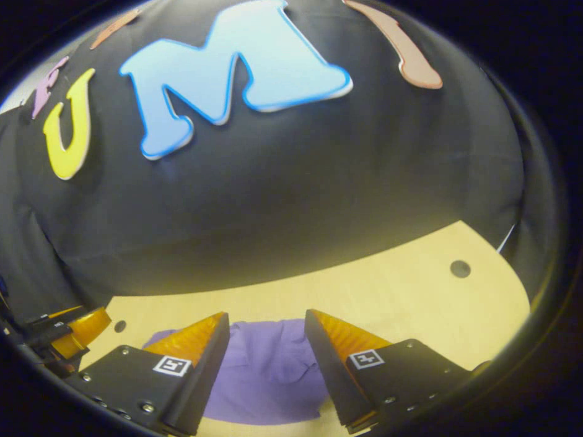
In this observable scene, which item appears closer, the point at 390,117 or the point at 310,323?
the point at 310,323

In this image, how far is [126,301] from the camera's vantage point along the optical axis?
390 millimetres

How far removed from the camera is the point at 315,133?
28.6 cm

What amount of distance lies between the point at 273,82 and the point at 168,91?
0.564 feet

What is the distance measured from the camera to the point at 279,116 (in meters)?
0.265

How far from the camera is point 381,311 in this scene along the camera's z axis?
27.3 cm

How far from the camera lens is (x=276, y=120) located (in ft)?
0.881

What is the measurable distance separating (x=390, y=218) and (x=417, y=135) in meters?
0.206

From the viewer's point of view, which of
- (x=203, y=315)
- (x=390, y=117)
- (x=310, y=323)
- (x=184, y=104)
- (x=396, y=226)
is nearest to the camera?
(x=310, y=323)

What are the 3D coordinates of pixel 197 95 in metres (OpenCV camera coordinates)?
(-0.134, -0.219, 0.226)

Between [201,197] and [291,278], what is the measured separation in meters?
0.256

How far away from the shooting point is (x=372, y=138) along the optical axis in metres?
0.299

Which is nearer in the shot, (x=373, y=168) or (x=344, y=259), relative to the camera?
(x=373, y=168)

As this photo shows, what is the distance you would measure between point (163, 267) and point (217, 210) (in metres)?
0.241

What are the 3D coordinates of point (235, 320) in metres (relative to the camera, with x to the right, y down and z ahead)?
(-0.098, 0.219, 0.316)

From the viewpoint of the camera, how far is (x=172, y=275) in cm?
40.7

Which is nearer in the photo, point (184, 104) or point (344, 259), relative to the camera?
point (184, 104)

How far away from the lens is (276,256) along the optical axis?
0.400 m

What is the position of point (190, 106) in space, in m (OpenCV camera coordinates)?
(-0.149, -0.203, 0.235)

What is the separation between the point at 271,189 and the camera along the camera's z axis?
32.6cm

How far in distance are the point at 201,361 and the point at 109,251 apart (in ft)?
1.746

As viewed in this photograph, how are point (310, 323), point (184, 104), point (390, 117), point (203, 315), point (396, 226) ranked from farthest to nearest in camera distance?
point (396, 226) > point (203, 315) > point (390, 117) > point (184, 104) > point (310, 323)

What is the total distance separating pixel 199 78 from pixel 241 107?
0.094m
